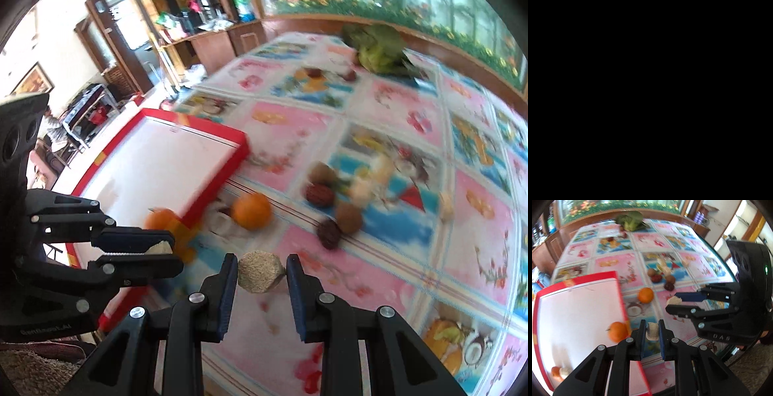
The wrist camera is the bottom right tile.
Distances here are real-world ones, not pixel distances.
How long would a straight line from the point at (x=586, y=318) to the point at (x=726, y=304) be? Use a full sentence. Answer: The actual distance between the point at (x=586, y=318) and the point at (x=726, y=304) is close to 39.9 cm.
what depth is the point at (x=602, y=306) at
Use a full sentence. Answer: The range from the camera to the point at (x=602, y=306) is 16.6 cm.
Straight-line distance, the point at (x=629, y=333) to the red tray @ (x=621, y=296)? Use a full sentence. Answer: In the real scene, the point at (x=629, y=333) and the red tray @ (x=621, y=296) are separated by 6.5 cm, point to point.
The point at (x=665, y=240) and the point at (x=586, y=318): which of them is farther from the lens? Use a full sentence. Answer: Looking at the point at (x=665, y=240) and the point at (x=586, y=318), the one further back is the point at (x=665, y=240).
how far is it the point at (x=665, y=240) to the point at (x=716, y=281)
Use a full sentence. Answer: The distance of the point at (x=665, y=240) from the point at (x=716, y=281) is about 26.8 cm.
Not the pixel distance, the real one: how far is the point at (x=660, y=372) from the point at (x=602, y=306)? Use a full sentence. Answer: Going straight from the point at (x=660, y=372) to the point at (x=602, y=306) covers 17.1 cm.
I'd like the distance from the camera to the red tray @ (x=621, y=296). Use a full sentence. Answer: The red tray @ (x=621, y=296) lies at roughly 16.0 cm from the camera.
